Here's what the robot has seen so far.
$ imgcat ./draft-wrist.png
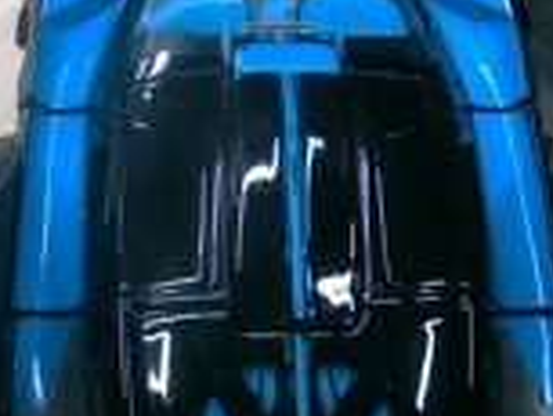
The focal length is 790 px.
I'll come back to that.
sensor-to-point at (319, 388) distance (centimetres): 7.6
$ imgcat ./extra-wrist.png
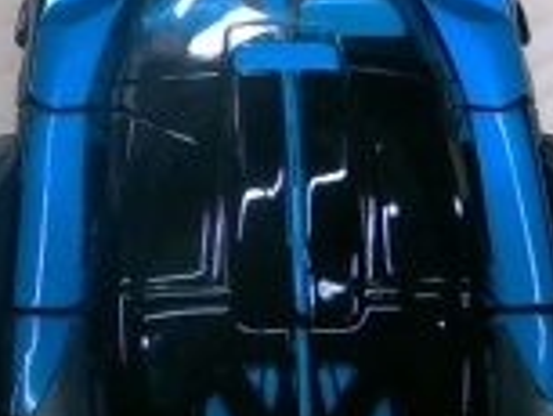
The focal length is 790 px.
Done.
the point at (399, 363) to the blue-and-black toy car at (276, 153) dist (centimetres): 2.4
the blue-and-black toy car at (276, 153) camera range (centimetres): 8.1
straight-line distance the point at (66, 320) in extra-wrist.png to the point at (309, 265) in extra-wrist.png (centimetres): 2.6
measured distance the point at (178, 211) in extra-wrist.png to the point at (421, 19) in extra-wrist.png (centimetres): 3.4
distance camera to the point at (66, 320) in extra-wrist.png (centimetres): 8.1
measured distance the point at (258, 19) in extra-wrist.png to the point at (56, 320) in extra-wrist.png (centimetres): 3.9
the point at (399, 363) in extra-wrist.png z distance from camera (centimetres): 7.9
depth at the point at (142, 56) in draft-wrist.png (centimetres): 8.4
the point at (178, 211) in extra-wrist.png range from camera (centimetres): 8.1
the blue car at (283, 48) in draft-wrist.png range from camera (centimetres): 8.3
